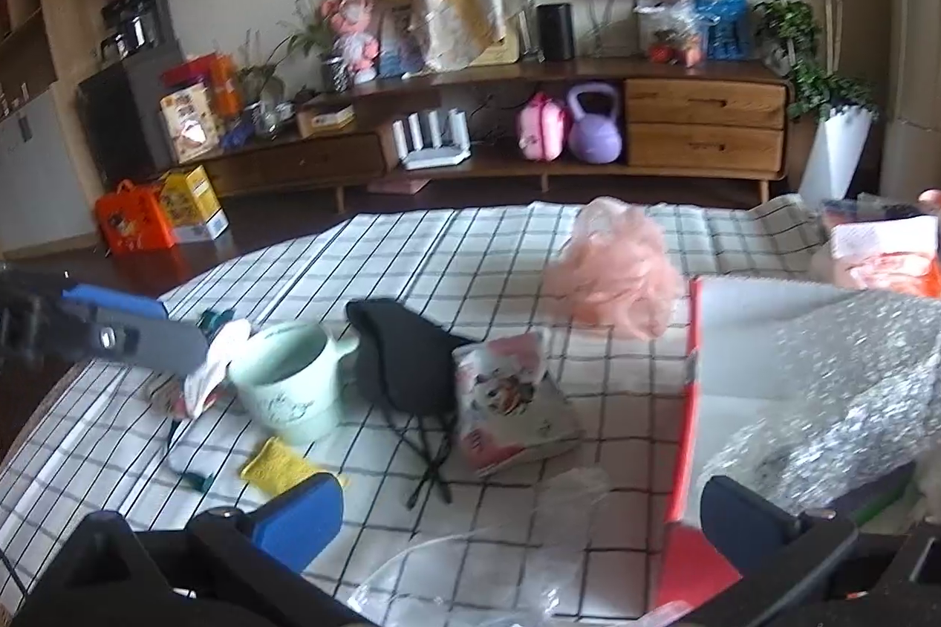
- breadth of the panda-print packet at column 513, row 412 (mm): 79
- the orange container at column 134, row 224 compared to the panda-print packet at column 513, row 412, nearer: panda-print packet
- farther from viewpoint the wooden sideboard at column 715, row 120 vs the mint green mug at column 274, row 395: wooden sideboard
